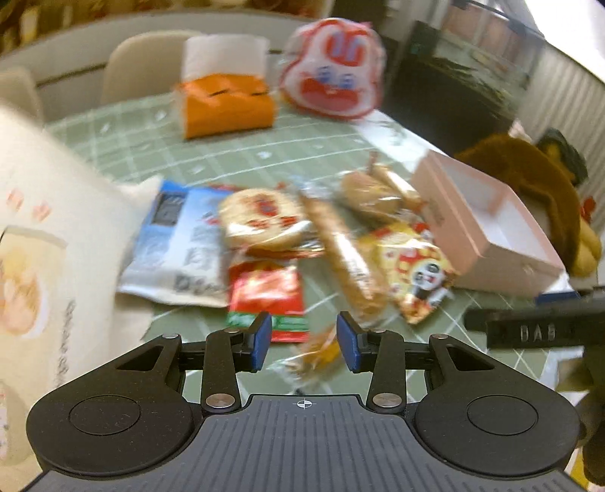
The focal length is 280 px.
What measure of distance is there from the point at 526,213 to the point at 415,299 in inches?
12.09

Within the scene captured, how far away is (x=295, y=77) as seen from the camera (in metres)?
0.448

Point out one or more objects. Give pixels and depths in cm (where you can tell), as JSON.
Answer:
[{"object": "large cream bag", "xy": [45, 257]}, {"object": "orange tissue pack", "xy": [226, 110], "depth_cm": 36.0}, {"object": "long wrapped stick", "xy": [343, 257], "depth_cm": 24.0}, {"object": "red-and-white cartoon-face bag", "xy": [334, 71], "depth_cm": 44.2}, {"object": "yellow packet", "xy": [415, 273], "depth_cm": 25.3}, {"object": "black bar", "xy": [536, 331]}]

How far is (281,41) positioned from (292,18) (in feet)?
0.449

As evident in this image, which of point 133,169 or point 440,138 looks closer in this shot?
point 133,169

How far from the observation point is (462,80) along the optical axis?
1537mm

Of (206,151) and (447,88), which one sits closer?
(206,151)

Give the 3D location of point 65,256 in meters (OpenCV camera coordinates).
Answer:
(-0.153, 0.004, 0.135)

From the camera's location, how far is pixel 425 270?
10.00 inches

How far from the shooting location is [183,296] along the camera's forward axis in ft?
0.656

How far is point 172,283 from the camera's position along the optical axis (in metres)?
0.201

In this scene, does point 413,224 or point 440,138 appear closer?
point 413,224

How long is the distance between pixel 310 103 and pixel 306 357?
45.7 cm

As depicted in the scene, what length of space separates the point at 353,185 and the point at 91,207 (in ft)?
0.851

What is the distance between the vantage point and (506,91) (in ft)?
4.483

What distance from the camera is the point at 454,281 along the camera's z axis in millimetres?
271

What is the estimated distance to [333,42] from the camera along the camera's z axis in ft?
1.334

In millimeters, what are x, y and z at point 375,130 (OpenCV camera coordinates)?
(149, -246, 533)
